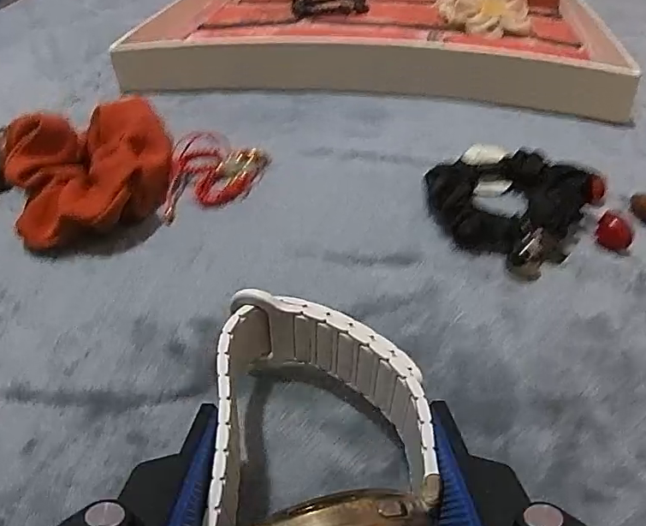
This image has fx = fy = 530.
Distance from camera to the white-strapped watch at 318,452: does it exceed 90 millimeters?

yes

Is the camera more than 400 millimeters away from the point at 583,259?

no

Between the point at 555,283 and the white-strapped watch at 318,452, what's the distance?

~105 millimeters

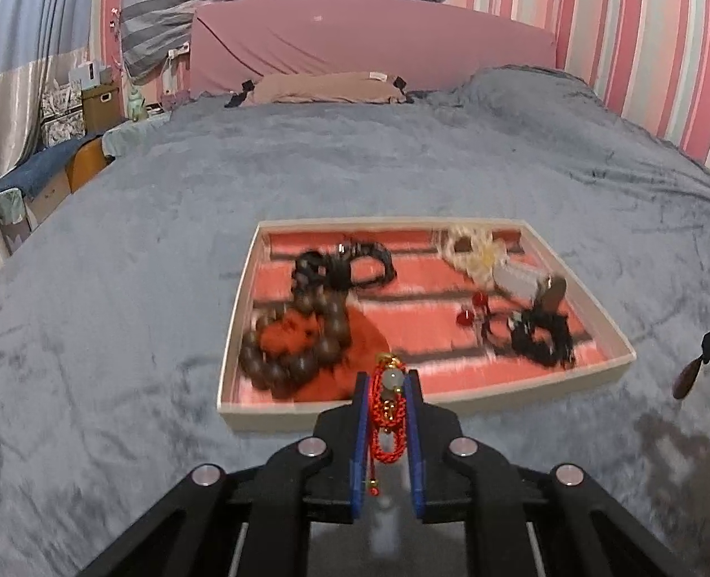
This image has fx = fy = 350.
Distance from camera to the point at 459,127: does it exceed 400 millimeters?

yes

Is the camera more than 500 millimeters away from the grey plush bedspread at 102,371?

no

Between the point at 409,556 and the point at 389,160, what's the distance?

~656 millimeters

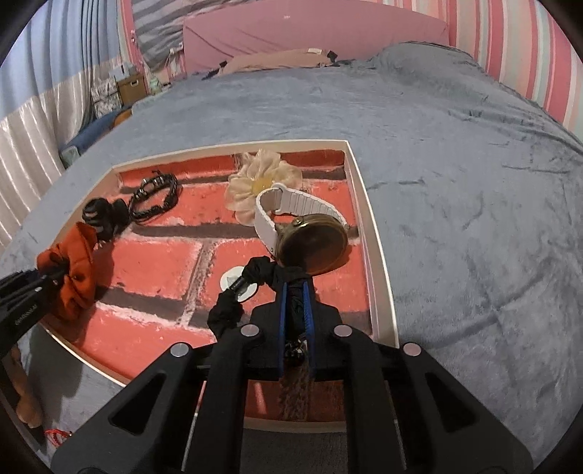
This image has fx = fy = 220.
Distance from camera to the black scrunchie at 255,280: does it exceed 320 millimeters?

no

Is the camera more than 300 millimeters away from the cream fabric flower at 261,180?

no

Between the gold-cased watch at 310,248 and the black scrunchie at 255,280, what's the distance?

~40 millimeters

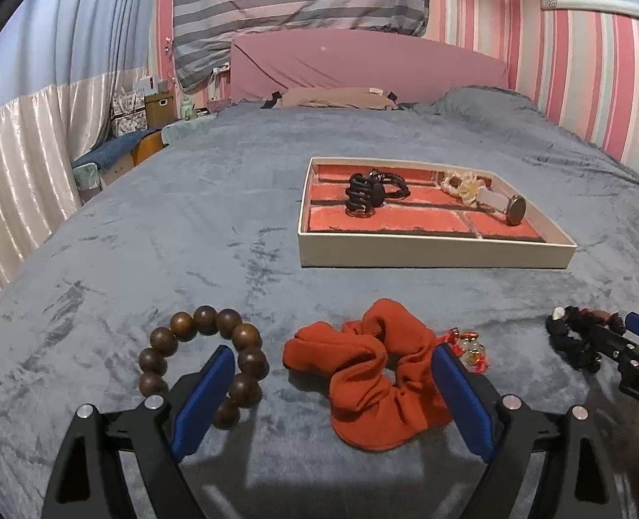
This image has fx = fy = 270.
Distance from camera to the cream tray at 437,253: does it exceed 400 millimeters?

no

Is the camera more than 100 millimeters away from the watch at 515,209?

yes

Between the watch at 515,209 and the orange scrunchie at 375,387, what's the distance?

~329 millimeters

